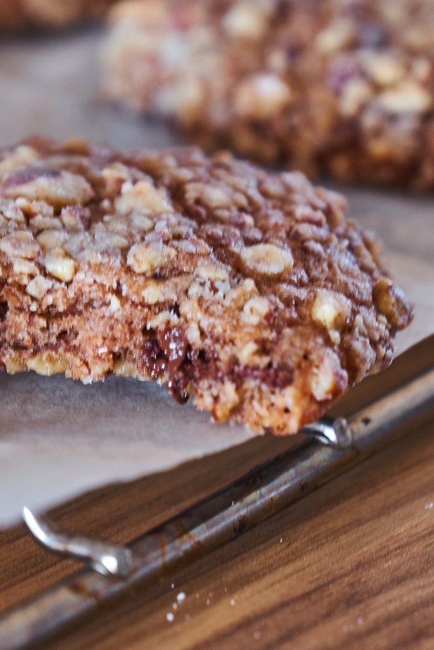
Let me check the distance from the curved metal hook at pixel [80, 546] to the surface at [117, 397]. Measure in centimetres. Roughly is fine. 3 cm
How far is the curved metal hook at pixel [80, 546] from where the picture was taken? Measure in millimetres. 133 mm
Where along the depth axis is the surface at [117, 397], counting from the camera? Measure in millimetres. 154 mm
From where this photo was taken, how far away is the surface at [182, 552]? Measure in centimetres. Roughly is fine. 13 cm
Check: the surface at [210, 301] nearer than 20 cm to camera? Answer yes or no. Yes
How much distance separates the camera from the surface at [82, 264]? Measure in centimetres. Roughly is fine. 15 cm
